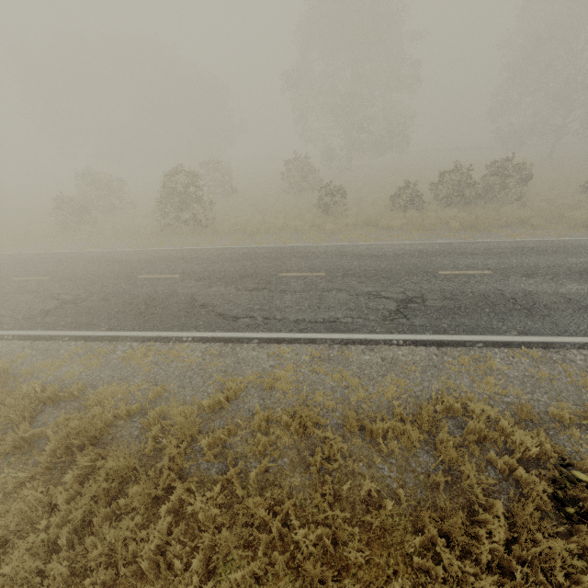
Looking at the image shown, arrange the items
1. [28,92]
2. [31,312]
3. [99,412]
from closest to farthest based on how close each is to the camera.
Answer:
[99,412] → [31,312] → [28,92]

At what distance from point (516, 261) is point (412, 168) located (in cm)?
2776

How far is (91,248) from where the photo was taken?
1638 cm

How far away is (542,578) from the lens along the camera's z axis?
345 centimetres

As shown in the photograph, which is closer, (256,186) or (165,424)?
(165,424)

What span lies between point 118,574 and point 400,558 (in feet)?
13.1

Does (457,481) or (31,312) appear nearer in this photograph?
(457,481)

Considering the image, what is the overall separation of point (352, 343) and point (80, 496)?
20.8 feet

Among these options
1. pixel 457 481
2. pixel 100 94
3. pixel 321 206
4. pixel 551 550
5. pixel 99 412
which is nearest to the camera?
pixel 551 550

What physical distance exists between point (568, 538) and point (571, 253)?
11.2m

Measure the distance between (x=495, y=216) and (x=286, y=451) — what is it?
56.9 feet

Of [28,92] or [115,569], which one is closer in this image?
[115,569]

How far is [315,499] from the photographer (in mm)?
4480

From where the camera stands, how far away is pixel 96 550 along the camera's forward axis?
3.93 m

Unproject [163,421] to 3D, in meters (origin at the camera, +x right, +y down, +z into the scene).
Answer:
(-2.61, 2.54, 5.86)

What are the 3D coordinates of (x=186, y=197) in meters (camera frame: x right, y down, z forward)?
(-6.38, -5.73, 17.53)

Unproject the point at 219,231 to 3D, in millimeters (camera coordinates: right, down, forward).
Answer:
(-4560, -3777, 17906)

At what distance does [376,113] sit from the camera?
3073cm

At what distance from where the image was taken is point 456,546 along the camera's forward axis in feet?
13.0

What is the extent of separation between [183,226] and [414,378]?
16.2 m

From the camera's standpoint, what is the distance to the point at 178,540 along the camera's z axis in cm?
448

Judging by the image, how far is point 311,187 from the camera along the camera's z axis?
25.0m
